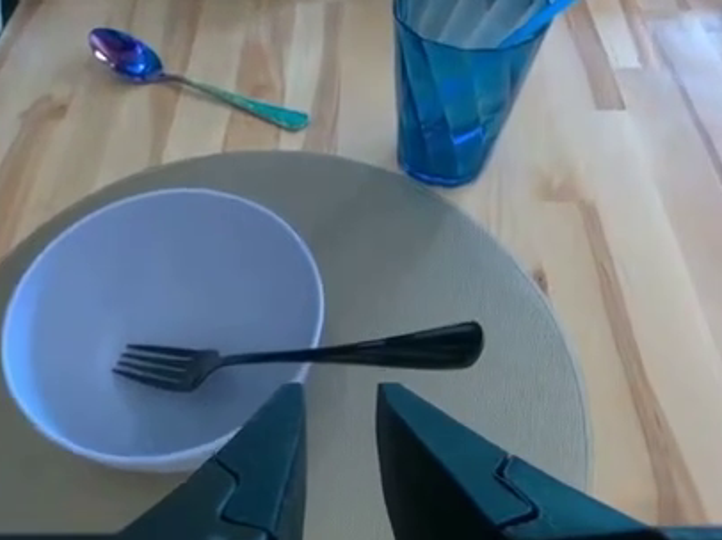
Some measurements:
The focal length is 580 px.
[INFO] gap fingertips the black fork: 15 centimetres
